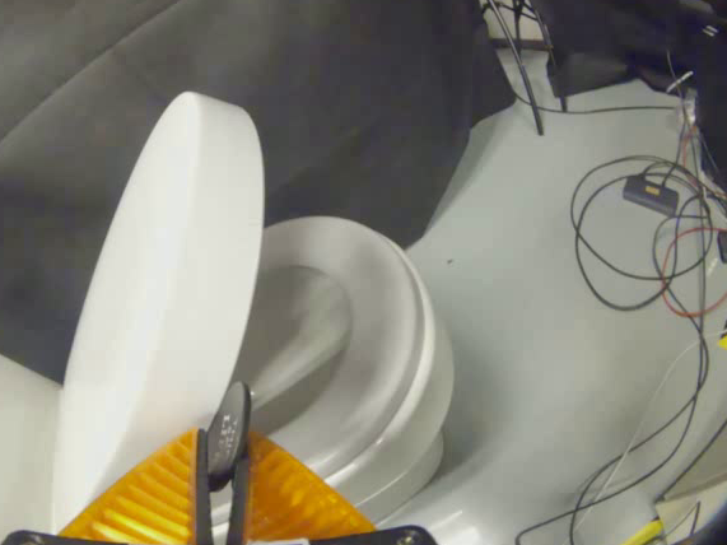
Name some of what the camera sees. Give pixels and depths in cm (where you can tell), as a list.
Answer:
- seat (381, 334): 31.4 cm
- lid (163, 310)
- floor (540, 359): 60.2 cm

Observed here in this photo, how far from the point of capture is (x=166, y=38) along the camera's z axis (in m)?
0.483

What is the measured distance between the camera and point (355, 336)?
12.79 inches

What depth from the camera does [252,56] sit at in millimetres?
563

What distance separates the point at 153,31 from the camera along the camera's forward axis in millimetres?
467

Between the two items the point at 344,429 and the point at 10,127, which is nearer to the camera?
the point at 344,429

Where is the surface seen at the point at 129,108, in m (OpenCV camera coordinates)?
(-0.335, -0.295, 0.518)

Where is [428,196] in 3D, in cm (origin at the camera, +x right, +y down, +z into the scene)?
(15.0, -18.6, 90.8)

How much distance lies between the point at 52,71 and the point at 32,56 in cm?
4.7

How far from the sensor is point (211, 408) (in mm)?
126

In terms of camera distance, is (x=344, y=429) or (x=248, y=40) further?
(x=248, y=40)

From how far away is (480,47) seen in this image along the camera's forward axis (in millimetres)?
888

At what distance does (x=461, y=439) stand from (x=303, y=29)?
2.502ft

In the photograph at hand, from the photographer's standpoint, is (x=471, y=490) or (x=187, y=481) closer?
(x=187, y=481)

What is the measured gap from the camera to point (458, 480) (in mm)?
527

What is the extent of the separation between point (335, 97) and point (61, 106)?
453mm

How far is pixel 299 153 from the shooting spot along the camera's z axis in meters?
0.698

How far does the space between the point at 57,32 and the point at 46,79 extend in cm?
9.0
